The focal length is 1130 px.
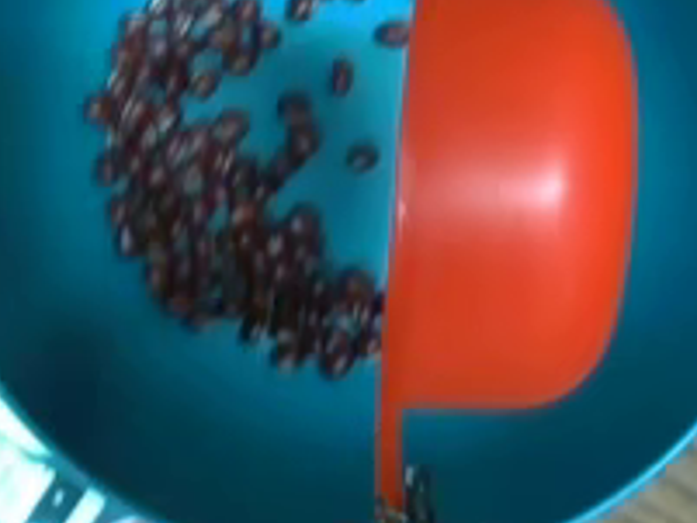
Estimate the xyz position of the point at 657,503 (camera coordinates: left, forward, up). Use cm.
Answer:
(-8.9, 32.2, -6.9)

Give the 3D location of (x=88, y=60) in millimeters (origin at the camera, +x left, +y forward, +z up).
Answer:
(56, 250, 45)

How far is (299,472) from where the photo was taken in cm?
24.0

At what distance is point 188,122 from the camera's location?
10.15 inches

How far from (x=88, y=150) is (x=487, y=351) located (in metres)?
0.142

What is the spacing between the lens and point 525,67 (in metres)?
0.133

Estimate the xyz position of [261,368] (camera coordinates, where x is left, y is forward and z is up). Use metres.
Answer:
(0.019, 0.262, -0.024)

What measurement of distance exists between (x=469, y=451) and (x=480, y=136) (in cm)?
12.5

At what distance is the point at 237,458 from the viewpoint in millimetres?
239

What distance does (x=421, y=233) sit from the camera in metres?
0.130

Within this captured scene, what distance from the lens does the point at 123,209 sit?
0.254 meters

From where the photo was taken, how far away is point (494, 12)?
0.449 feet

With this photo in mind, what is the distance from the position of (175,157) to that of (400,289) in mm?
133

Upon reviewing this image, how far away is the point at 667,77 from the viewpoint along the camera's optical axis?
0.248 m

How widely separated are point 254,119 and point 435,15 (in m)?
0.128

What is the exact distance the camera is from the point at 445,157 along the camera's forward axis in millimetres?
130
